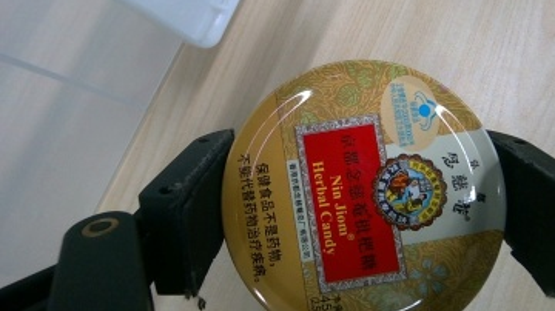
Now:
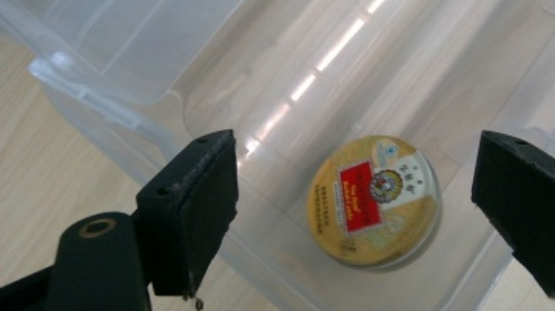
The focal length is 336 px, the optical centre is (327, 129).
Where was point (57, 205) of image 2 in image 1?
out of view
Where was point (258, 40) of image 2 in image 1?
out of view
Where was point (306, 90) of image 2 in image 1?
out of view
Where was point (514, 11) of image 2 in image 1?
out of view
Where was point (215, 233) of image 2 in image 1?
on the gripper
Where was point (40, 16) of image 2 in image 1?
out of view
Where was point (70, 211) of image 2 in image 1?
out of view
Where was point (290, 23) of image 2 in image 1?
out of view
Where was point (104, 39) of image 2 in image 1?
out of view
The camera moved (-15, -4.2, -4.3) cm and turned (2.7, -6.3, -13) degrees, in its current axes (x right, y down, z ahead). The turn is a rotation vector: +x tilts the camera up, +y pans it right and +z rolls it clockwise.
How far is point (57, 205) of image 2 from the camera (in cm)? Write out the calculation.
In image 1: out of view, so can't triangulate
Depth by eye: about 22.3 cm
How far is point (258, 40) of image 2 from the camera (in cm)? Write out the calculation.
In image 1: out of view, so can't triangulate
Depth by eye: about 23.6 cm
